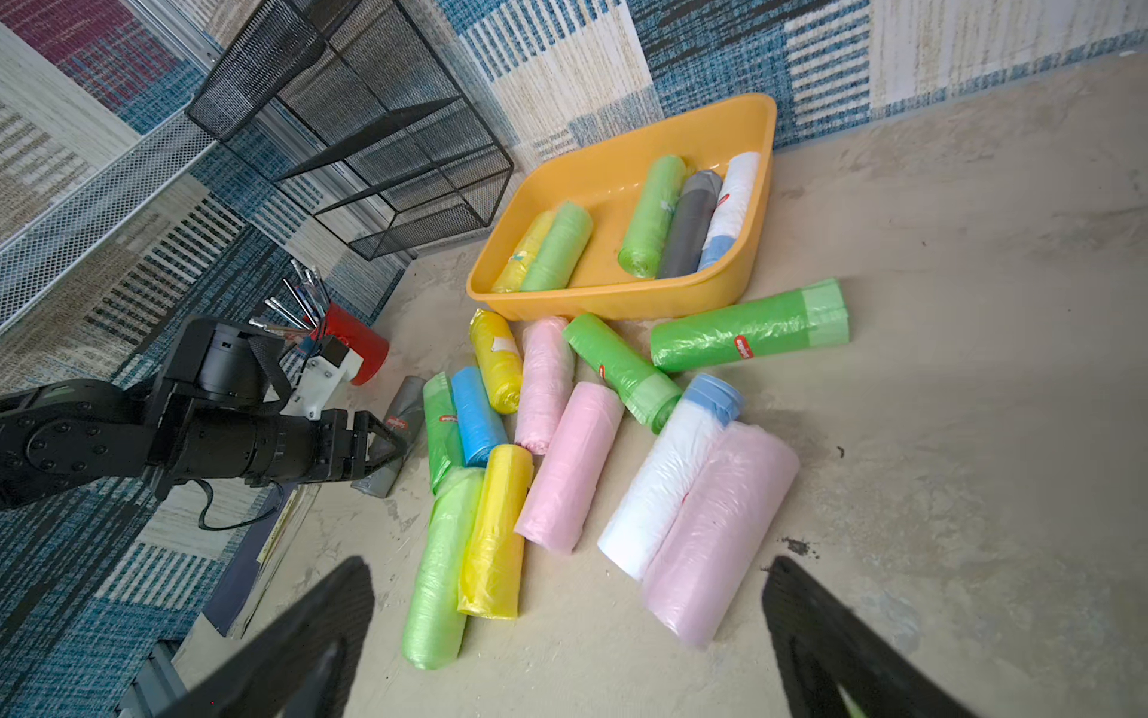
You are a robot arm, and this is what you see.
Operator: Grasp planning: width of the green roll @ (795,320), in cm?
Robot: 4.1
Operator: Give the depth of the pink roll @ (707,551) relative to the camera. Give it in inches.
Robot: 9.8
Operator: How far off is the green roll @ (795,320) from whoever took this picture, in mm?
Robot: 306
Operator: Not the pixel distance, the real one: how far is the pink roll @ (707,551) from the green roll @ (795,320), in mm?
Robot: 173
